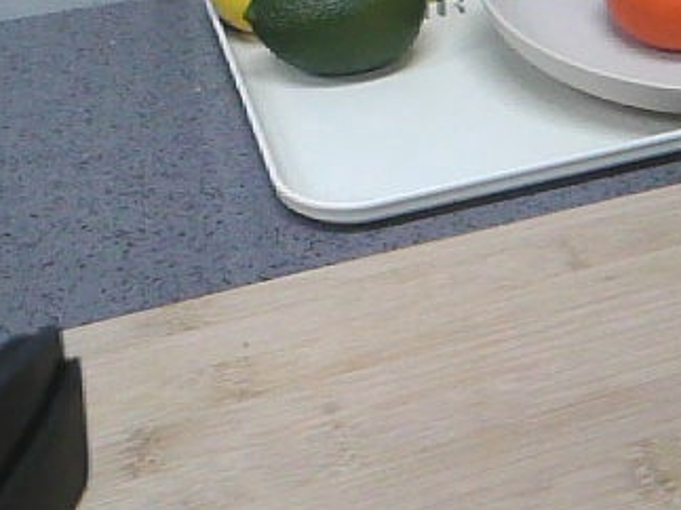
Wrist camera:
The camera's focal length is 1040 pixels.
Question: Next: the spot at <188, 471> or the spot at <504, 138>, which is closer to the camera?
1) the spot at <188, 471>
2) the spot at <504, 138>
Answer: 1

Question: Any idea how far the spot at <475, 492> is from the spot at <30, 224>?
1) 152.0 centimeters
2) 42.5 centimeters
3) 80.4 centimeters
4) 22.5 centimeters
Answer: 4

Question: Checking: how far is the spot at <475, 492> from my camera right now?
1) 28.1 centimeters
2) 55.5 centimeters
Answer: 1

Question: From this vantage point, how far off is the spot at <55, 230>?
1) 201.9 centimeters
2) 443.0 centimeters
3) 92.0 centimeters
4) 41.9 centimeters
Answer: 4

